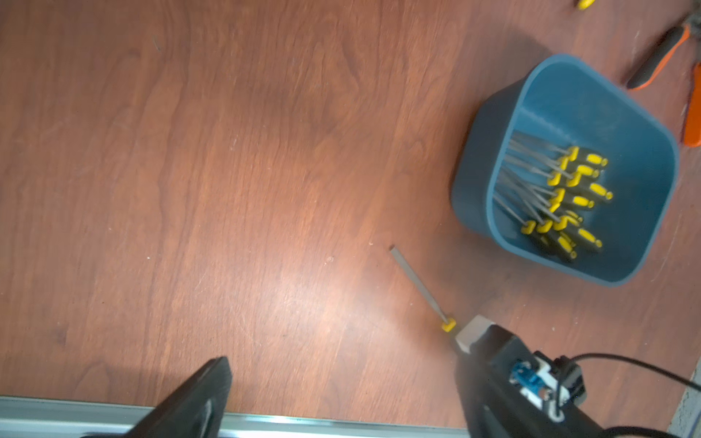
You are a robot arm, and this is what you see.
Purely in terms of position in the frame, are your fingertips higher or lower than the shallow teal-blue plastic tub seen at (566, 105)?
The fingertips are lower in the frame.
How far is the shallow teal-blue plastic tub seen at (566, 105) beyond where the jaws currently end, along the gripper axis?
Along the gripper's pointing direction, the shallow teal-blue plastic tub seen at (566, 105) lies ahead of the fingertips by 231 mm.
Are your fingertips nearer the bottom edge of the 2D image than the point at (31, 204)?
Yes.
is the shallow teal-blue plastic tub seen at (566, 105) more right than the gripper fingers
Yes
